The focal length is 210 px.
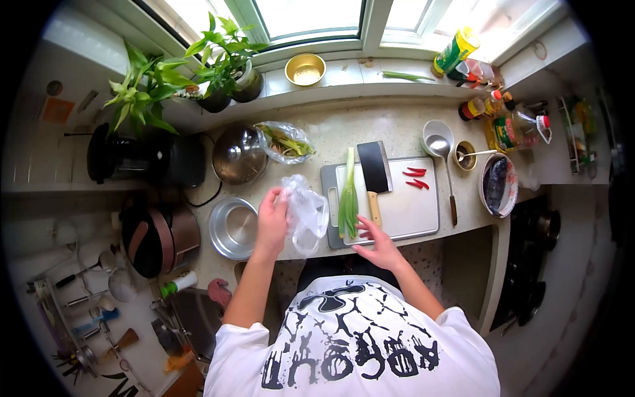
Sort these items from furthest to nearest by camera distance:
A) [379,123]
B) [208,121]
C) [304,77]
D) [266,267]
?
[379,123] → [208,121] → [304,77] → [266,267]

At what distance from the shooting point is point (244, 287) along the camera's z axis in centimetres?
36.9

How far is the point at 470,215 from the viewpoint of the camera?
2.149ft

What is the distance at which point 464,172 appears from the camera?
2.127ft

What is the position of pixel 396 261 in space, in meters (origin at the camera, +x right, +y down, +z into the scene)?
(0.205, 0.163, 0.447)

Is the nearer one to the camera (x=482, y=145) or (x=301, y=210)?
(x=301, y=210)

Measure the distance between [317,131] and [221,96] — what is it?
353 millimetres

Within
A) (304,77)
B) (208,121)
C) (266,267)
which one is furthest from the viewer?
(208,121)

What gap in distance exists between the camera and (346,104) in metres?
0.669

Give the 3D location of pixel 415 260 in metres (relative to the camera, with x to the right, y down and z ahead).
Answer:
(0.837, 0.535, 1.433)

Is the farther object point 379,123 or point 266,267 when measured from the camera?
point 379,123

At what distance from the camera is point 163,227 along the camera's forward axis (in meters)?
0.538

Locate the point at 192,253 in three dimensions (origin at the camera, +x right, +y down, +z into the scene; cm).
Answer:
(-51.6, 25.7, 75.1)

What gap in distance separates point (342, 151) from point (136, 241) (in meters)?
0.779

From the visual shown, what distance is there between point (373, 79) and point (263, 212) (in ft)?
1.645

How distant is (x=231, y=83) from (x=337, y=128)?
409 mm

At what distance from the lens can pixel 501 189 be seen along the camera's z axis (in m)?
0.574

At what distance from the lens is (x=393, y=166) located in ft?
2.209

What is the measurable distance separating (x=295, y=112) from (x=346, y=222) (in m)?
0.420

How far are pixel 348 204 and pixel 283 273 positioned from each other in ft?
3.533

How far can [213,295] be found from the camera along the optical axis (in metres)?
0.742

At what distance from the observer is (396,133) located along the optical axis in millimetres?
683

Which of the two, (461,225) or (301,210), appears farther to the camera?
(461,225)
